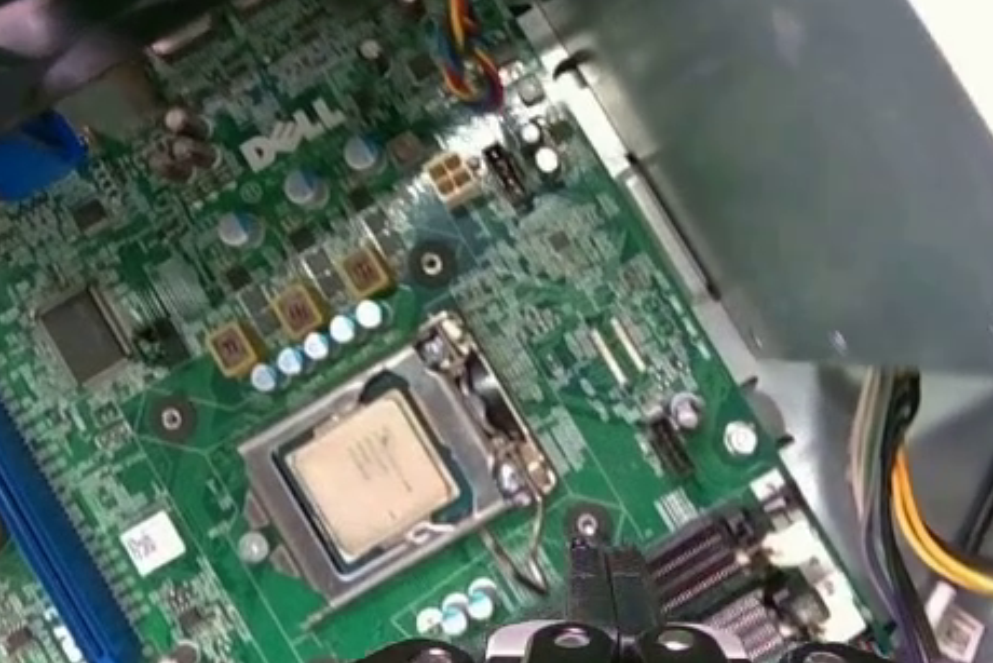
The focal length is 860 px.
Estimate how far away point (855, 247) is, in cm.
11.6
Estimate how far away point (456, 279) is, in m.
0.214
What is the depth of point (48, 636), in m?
0.210
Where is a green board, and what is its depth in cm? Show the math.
Pixel: (568, 296)
Endpoints: (64, 502), (609, 177)
Size in pixels = sqrt((609 - 64)**2 + (502 - 177)**2) = 635 px
Real size ~ 15.8 cm
Distance = focal length * real size / size in pixels = 860 * 15.8 / 635 = 21.4 cm
